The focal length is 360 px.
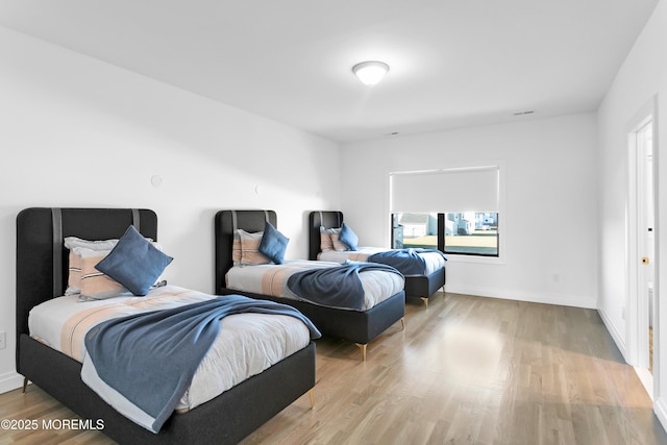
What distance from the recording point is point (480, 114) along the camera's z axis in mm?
4848

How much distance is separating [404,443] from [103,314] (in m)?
1.98

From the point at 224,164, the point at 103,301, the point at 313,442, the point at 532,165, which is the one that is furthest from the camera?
the point at 532,165

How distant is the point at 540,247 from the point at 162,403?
17.0 feet

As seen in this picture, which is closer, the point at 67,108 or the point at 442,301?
the point at 67,108

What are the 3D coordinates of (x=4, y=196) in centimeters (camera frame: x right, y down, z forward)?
(-242, -19, 262)

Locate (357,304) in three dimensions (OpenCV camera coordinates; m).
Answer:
(0.22, 0.75, 3.23)

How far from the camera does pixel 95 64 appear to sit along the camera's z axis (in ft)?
10.3

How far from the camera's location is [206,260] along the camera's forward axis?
164 inches

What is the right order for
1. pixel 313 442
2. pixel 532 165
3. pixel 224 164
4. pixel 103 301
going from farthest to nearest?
1. pixel 532 165
2. pixel 224 164
3. pixel 103 301
4. pixel 313 442

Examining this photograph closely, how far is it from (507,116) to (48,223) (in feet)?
17.5

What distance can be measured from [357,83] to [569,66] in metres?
1.97

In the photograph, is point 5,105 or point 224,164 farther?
point 224,164

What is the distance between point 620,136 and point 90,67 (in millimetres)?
4868

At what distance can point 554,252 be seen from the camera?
505cm

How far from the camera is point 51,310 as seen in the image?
2441 mm

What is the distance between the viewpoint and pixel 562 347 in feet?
11.5

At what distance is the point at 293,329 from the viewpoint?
2.28 metres

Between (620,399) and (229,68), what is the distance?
13.5ft

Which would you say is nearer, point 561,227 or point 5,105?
point 5,105

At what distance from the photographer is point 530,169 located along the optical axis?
5.19m

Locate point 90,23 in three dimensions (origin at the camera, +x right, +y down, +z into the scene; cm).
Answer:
(-175, -143, 255)

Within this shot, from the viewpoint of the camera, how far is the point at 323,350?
11.4 ft
